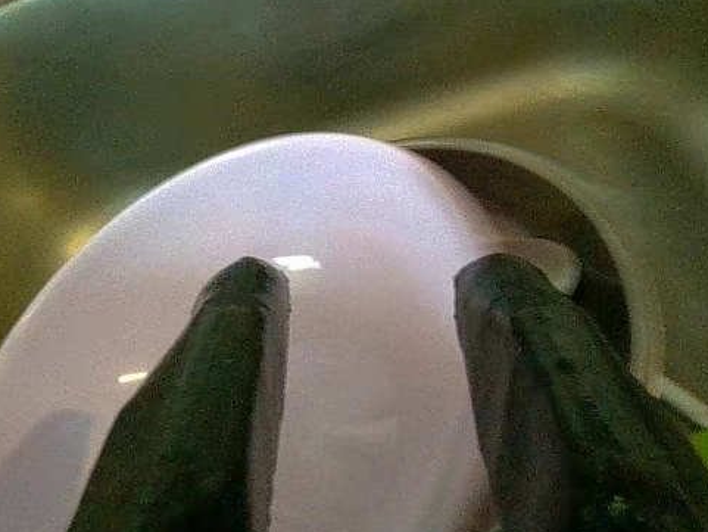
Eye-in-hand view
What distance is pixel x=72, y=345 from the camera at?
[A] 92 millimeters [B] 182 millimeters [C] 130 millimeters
B
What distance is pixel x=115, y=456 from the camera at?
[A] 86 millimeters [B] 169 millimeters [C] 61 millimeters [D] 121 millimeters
C
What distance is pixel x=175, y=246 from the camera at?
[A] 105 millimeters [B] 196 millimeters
B
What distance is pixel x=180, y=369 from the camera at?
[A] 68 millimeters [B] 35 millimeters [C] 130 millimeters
A
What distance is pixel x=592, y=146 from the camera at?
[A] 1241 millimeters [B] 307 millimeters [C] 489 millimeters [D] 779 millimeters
B
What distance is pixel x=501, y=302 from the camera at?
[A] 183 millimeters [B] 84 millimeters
B
